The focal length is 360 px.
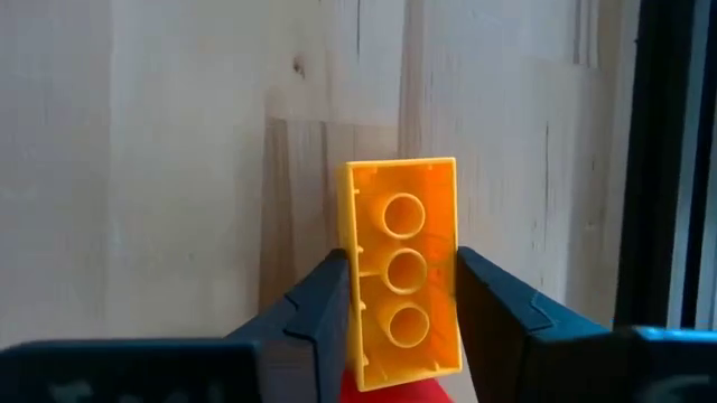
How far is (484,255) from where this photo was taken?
0.13m

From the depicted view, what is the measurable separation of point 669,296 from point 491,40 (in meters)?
0.12

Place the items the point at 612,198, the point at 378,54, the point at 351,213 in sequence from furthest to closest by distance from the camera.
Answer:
the point at 612,198
the point at 378,54
the point at 351,213

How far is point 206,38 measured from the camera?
0.11 m

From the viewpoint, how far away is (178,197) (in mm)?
111

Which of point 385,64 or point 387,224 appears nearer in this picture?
point 387,224

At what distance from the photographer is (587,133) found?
0.456 feet

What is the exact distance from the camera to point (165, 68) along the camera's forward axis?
108mm

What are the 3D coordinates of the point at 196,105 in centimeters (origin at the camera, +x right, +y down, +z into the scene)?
(-5.2, -3.0, 11.0)

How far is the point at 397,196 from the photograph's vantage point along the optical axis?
0.316 feet

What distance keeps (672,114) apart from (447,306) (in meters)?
0.12

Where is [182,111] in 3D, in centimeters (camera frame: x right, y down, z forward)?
(-5.6, -2.8, 11.0)

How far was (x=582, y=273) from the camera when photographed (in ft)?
0.47

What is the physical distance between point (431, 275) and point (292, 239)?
0.154ft

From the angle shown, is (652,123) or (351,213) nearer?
(351,213)

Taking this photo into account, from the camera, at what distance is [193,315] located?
11.5 cm

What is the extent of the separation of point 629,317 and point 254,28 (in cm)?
17.9
